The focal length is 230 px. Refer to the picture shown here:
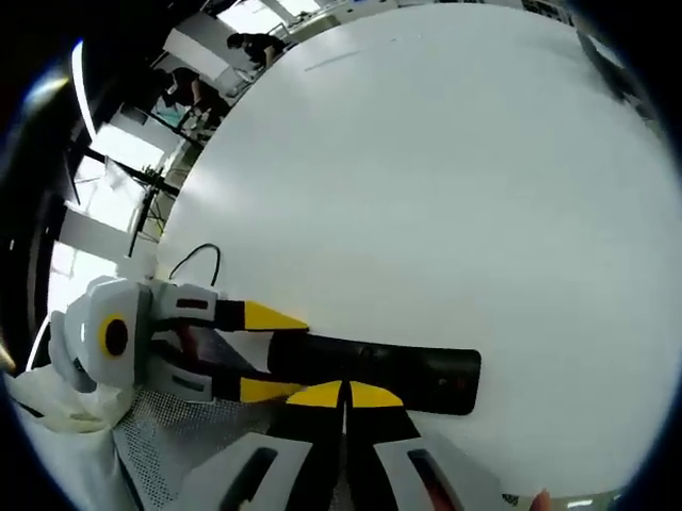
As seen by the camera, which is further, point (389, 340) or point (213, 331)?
point (213, 331)

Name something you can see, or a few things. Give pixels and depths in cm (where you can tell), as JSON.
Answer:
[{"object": "remote", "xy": [410, 373], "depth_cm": 11.5}, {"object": "black cable", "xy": [218, 256]}]

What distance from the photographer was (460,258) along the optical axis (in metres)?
0.130

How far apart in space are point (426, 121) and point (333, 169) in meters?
0.108

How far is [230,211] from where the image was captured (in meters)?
0.305

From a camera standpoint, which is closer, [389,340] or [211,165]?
[389,340]

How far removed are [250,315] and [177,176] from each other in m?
2.024

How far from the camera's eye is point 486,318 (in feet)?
0.369

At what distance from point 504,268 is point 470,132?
0.124 meters

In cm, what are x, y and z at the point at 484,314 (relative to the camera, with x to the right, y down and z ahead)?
(8.5, 2.5, 11.4)

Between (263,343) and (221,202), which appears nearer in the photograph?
(263,343)

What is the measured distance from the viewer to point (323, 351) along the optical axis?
0.484ft

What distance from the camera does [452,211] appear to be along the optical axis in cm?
14.0

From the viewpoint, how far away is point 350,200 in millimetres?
188

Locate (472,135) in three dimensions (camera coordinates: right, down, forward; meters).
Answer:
(0.111, -0.118, 0.142)

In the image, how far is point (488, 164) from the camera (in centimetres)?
13.1

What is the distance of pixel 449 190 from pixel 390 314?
3.95 inches

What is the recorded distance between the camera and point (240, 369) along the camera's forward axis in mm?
141
